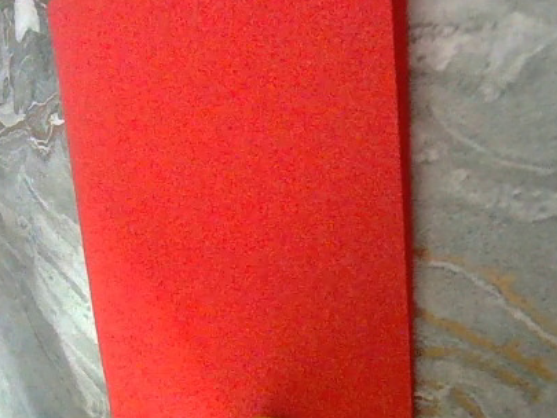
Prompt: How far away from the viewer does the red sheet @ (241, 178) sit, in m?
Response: Roughly 0.091 m from the viewpoint.

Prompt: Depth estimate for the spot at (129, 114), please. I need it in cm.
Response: The camera is 11.6 cm from the spot at (129, 114).

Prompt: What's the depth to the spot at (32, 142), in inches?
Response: Its depth is about 6.7 in.

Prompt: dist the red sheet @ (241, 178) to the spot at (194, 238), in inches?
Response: 0.8 in

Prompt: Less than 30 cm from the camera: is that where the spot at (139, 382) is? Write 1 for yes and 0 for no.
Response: 1

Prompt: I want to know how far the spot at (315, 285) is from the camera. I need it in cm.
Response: Its depth is about 8.1 cm.

